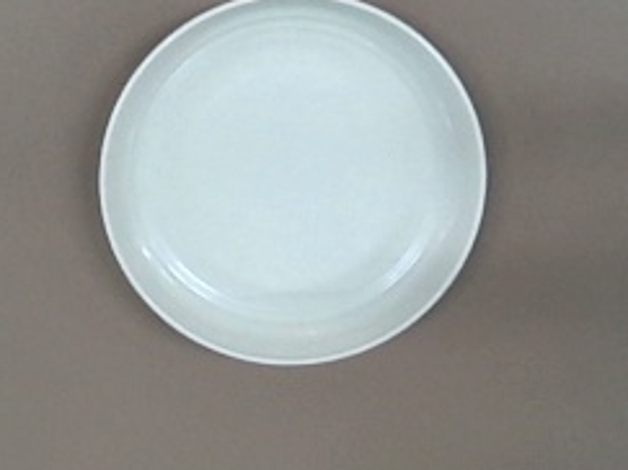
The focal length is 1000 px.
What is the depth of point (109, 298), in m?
0.554
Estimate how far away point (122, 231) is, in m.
0.522
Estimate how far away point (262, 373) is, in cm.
56.8
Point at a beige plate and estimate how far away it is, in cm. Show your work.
Pixel: (295, 174)
Edge pixels: (99, 179), (487, 179)
Span in pixels = 487 - 99 = 388 px
Physical span ~ 19.9 cm
Distance from the camera = focal length * physical span / span in pixels = 1000 * 19.9 / 388 = 51.3 cm
